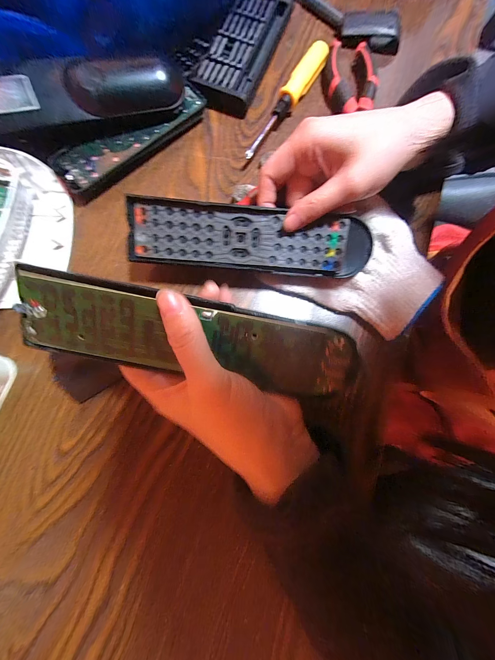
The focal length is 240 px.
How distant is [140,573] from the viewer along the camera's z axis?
17.4 centimetres

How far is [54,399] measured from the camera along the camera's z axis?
0.630ft

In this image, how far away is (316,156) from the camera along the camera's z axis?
0.165 metres

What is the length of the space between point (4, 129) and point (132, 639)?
39.4cm

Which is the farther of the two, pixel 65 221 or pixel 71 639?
pixel 65 221

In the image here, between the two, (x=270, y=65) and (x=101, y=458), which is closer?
(x=101, y=458)

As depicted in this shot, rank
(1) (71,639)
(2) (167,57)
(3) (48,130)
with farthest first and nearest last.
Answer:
(2) (167,57), (3) (48,130), (1) (71,639)

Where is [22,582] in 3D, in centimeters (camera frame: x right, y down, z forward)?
(-15.7, 17.6, 16.7)

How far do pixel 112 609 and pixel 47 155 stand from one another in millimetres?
363

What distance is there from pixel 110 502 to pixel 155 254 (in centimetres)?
19.4

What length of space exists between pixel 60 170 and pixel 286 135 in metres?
0.221

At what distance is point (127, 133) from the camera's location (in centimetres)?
22.3

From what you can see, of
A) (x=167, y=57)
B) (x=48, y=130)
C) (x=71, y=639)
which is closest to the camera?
(x=71, y=639)

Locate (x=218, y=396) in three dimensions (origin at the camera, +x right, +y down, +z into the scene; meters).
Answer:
(-0.014, 0.031, 0.112)

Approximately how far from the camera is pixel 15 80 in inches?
7.38

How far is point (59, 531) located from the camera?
0.175 m

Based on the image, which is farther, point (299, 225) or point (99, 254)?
point (99, 254)

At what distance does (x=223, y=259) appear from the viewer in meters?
0.197

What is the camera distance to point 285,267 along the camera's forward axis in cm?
19.8

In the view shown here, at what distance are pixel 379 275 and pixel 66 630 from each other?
353mm

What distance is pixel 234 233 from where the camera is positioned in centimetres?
19.3

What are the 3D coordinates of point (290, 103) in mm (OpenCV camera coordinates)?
(44, -230, 243)

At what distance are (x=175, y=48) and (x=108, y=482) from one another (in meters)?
0.414
